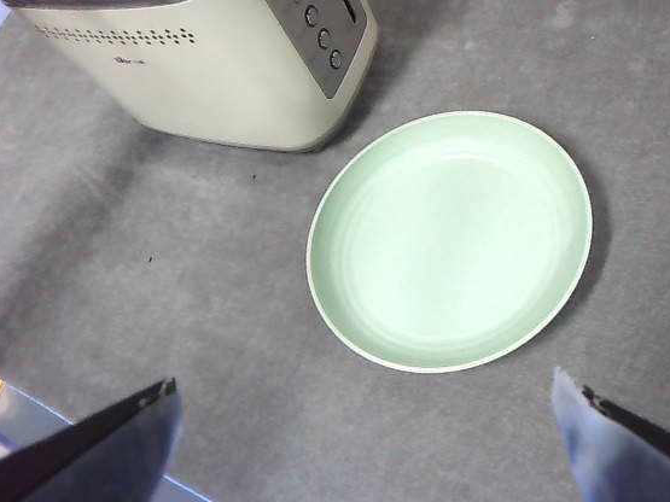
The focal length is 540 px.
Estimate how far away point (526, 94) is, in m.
0.421
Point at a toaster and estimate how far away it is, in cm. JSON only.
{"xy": [246, 73], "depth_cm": 37.6}
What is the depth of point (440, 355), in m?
0.358
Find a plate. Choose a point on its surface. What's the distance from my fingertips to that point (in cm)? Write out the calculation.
Where the fingertips would meet: pixel (372, 392), depth ≈ 13.4 cm
Plate: pixel (448, 246), depth ≈ 38.6 cm
Forward = object depth − fingertip depth = 38.6 − 13.4 = 25.2 cm
Right of the fingertips ≈ 5.4 cm
Down from the fingertips ≈ -5.5 cm
Straight-line distance = √(forward² + right² + down²) = √(25.2² + 5.4² + (-5.5)²) = 26.4 cm
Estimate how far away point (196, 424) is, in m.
0.413
